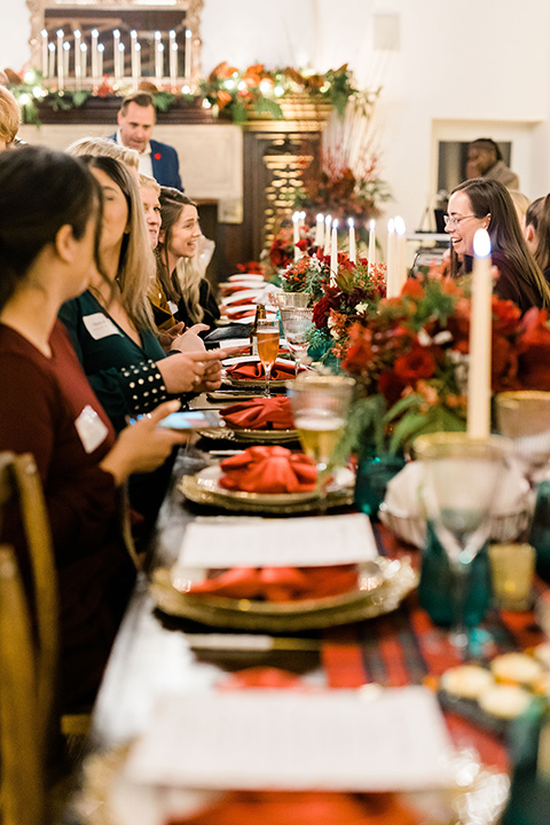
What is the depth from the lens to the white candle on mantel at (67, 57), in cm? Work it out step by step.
Opposite edges: (66, 41), (66, 77)
True span across the line of sight: about 36.8 cm
Span in pixels = 77 - 41 = 36 px
Focal length: about 870 px
Depth = focal length * true span / span in pixels = 870 * 36.8 / 36 = 889.3 cm
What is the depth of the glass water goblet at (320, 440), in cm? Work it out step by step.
Opposite edges: (348, 377), (321, 511)
True span across the line of sight: about 18.9 cm
Span in pixels = sqrt((348 - 321)^2 + (511 - 377)^2) = 137 px
Depth = focal length * true span / span in pixels = 870 * 18.9 / 137 = 120.0 cm
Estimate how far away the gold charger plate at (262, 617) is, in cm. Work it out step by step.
Opposite edges: (150, 596), (417, 582)
True span across the line of sight: about 28.8 cm
Span in pixels = sqrt((417 - 150)^2 + (596 - 582)^2) = 267 px
Depth = focal length * true span / span in pixels = 870 * 28.8 / 267 = 93.8 cm
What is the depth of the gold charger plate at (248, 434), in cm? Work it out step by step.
Opposite edges: (199, 434), (298, 437)
True span across the line of sight: about 19.9 cm
Span in pixels = sqrt((298 - 199)^2 + (437 - 434)^2) = 99 px
Depth = focal length * true span / span in pixels = 870 * 19.9 / 99 = 174.9 cm
